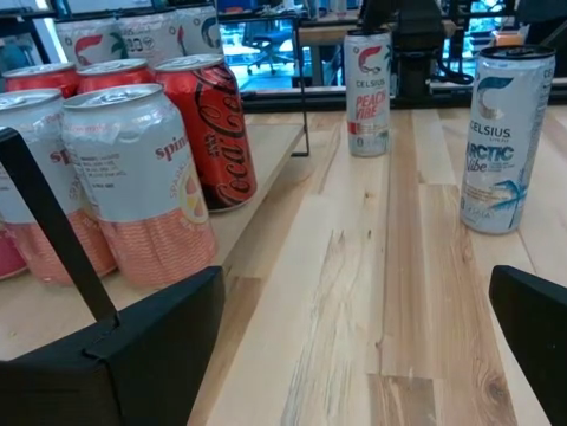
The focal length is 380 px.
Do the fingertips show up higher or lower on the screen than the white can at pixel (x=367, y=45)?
The fingertips are lower in the photo.
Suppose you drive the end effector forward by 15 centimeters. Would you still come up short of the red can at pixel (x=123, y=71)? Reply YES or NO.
YES
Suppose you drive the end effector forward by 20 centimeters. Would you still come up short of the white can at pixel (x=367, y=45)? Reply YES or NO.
YES
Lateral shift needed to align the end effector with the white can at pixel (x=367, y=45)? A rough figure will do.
From here, 4 centimeters right.
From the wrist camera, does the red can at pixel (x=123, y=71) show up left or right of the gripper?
The red can at pixel (x=123, y=71)? left.
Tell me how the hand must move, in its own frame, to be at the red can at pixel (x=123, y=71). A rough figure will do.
Move the gripper 16 centimeters left, 6 centimeters up and 21 centimeters forward.
